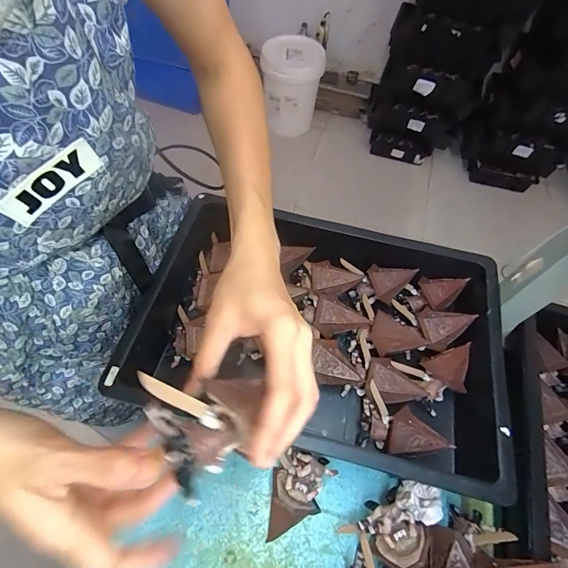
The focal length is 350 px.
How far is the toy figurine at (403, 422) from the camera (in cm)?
43.8
